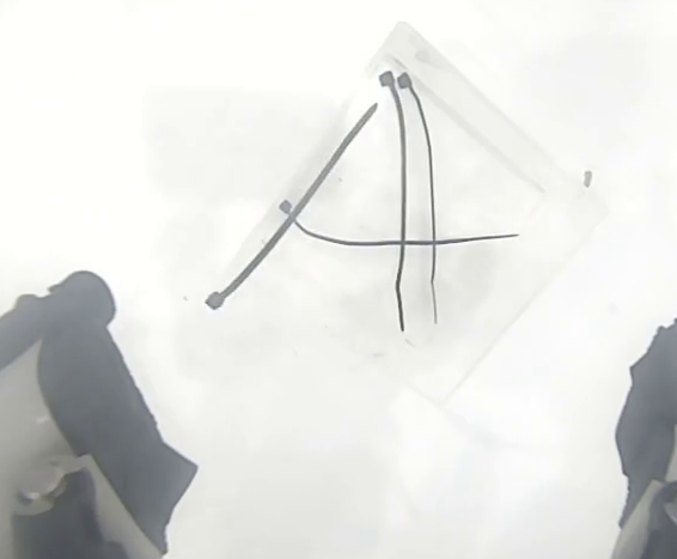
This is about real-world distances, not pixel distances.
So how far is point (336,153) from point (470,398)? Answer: 12.4 centimetres
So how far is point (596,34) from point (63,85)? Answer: 19.4 centimetres
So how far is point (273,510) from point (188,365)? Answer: 8.4 centimetres
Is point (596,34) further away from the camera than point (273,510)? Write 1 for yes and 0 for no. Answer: 0
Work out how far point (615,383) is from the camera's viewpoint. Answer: 23.8 centimetres
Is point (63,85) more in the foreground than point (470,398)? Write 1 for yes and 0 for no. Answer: 1
